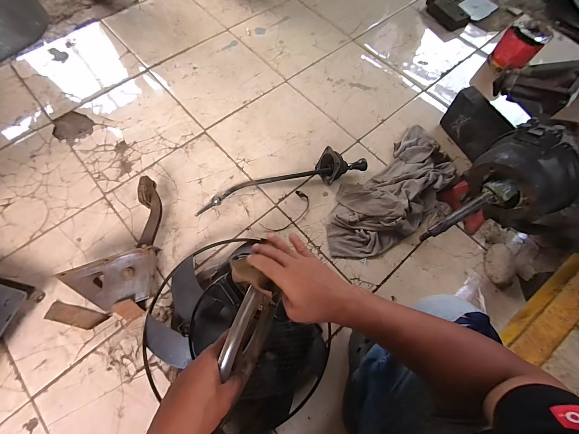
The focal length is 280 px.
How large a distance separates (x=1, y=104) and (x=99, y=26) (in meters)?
0.489

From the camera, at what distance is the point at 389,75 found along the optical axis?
1130 millimetres

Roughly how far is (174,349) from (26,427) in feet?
1.223

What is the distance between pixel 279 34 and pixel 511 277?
4.076ft

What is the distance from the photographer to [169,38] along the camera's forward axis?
1135mm

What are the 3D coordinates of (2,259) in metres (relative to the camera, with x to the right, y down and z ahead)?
(-0.829, 0.123, 0.798)

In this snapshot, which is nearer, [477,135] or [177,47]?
[477,135]

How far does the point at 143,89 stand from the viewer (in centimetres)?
105.5

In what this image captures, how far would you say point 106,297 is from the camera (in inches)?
28.35

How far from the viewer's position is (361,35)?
1209 millimetres

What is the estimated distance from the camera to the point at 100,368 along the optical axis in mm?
701

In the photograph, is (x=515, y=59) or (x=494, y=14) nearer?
(x=515, y=59)

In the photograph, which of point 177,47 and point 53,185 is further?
point 177,47

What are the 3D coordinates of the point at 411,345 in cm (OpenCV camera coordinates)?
(14.3, 15.1, 32.3)

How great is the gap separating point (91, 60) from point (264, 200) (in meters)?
0.923

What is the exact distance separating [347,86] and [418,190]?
0.526m

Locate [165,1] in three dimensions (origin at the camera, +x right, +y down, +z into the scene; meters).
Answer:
(-0.548, -0.951, 1.215)

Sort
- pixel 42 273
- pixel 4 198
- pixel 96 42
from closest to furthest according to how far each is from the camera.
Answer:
pixel 42 273
pixel 4 198
pixel 96 42

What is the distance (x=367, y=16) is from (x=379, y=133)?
63.3cm

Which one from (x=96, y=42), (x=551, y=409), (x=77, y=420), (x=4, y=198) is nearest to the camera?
(x=551, y=409)

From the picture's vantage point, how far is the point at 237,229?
34.41 inches

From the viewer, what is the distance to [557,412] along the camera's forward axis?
0.237 meters

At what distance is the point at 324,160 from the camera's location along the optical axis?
930mm
